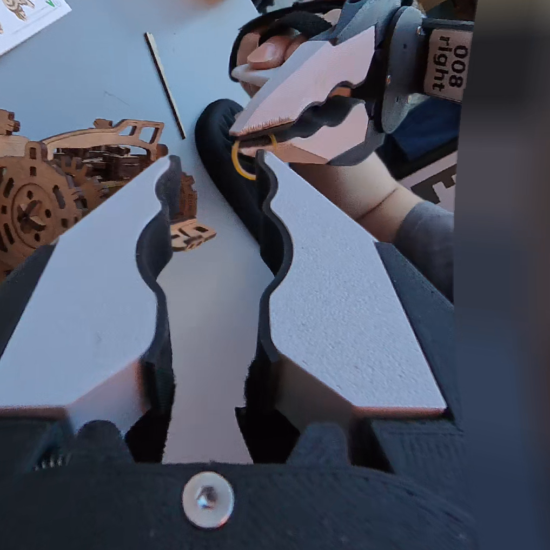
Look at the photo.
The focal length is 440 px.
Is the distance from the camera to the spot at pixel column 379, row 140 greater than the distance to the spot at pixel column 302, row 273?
yes
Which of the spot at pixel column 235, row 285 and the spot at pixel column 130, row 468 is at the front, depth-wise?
spot at pixel column 130, row 468
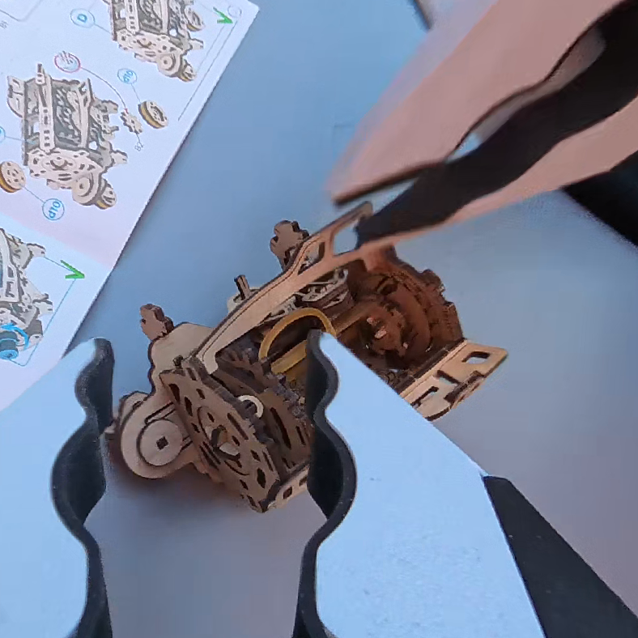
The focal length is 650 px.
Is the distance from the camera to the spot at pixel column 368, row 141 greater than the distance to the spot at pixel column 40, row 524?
yes
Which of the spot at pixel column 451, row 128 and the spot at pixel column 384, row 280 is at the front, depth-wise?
spot at pixel column 451, row 128
